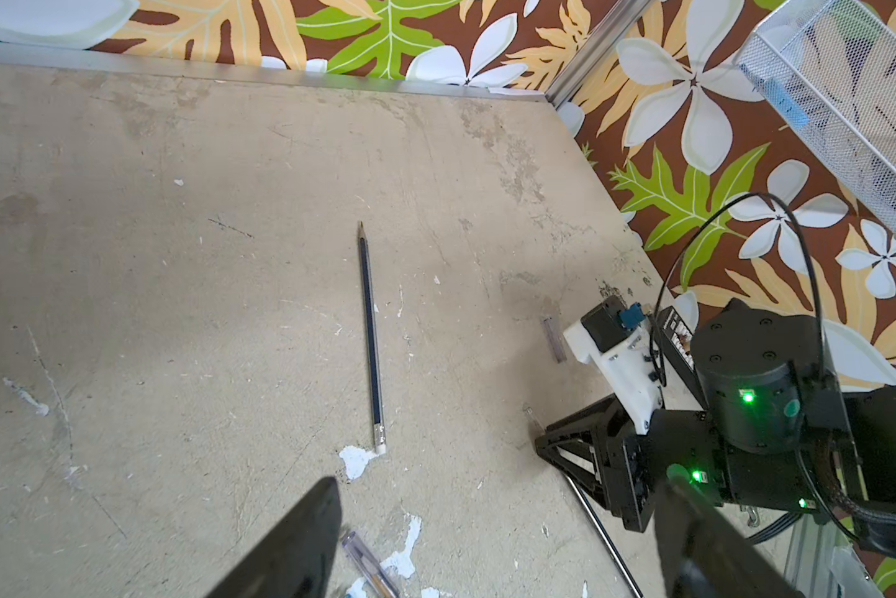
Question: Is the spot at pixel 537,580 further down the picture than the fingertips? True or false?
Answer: True.

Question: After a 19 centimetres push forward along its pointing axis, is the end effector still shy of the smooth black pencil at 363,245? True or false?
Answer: True.

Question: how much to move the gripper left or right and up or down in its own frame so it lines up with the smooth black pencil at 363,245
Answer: Left 4.9 inches / down 2.5 inches.

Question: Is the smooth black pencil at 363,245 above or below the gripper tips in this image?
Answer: Above.

